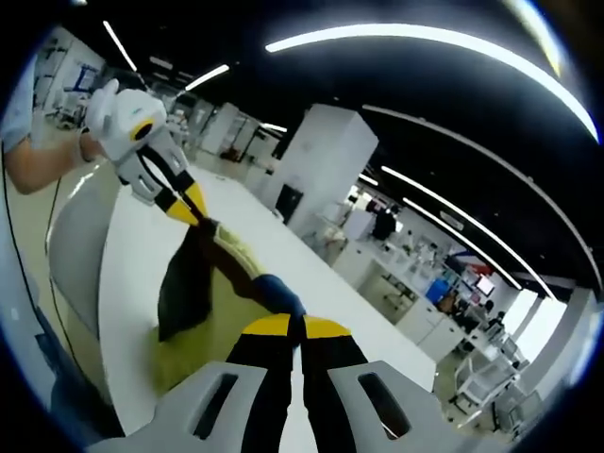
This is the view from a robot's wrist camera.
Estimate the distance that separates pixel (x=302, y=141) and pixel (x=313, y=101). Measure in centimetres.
Somewhere around 106.1 centimetres.

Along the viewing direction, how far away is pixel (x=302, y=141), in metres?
Estimated at 3.332 metres.

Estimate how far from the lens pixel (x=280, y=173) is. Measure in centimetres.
That's 352.3 centimetres.

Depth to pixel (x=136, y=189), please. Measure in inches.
Somewhere near 6.5 inches.

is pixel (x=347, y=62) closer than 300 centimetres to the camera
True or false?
True.

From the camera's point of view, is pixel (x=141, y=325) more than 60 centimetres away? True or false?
False.

